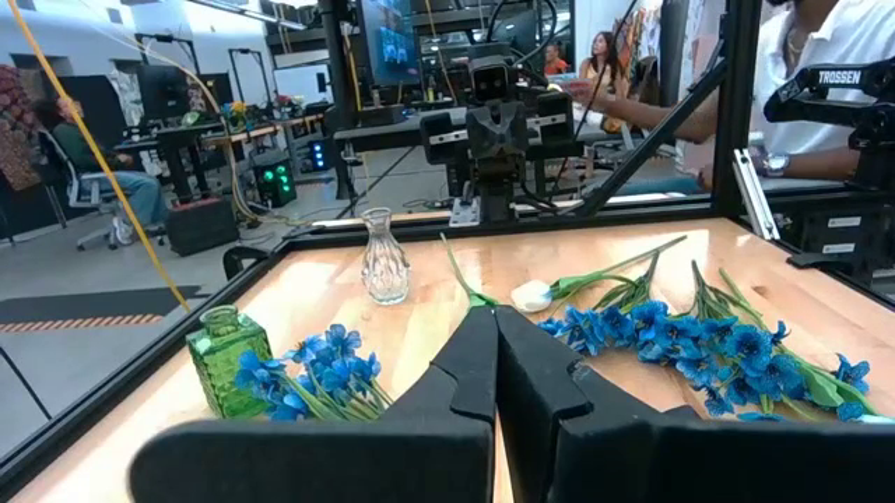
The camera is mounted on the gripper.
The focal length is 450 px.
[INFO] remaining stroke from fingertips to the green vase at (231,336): 8.8 inches
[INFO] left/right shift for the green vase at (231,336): left: 7.5 inches
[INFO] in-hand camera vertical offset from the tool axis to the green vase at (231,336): down: 5.1 inches
